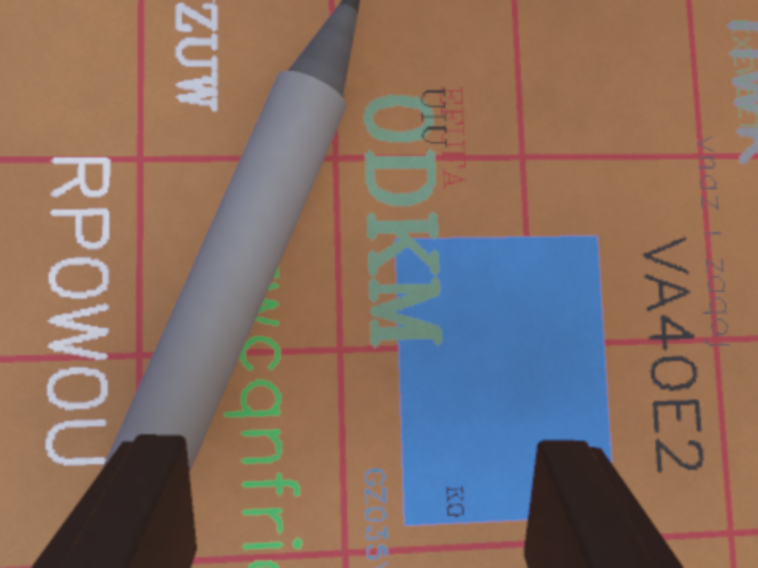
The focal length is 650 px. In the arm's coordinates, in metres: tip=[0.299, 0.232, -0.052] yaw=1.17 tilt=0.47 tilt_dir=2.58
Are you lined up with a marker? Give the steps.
Marker: pixel (245, 242)
Where the gripper would land: (350, 466)
Gap right in the image ≈ -0.020 m
Gap up in the image ≈ 0.042 m
Image right, in the arm's axes = (cos(yaw), sin(yaw)) = (cos(1.17), sin(1.17)) = (0.390, 0.921)
Image up, in the arm's axes = (-sin(yaw), cos(yaw)) = (-0.921, 0.390)
Move = gap right · image right + gap up · image up = -0.020 · (0.390, 0.921) + 0.042 · (-0.921, 0.390) = (-0.046, -0.002) m
New position = tip + move = (0.299, 0.232) + (-0.046, -0.002) = (0.253, 0.230) m
Length of the move = √((-0.046)² + (-0.002)²) = 0.046 m
Lined up (within 0.02 m)? 0.046 ≥ 0.02, so no
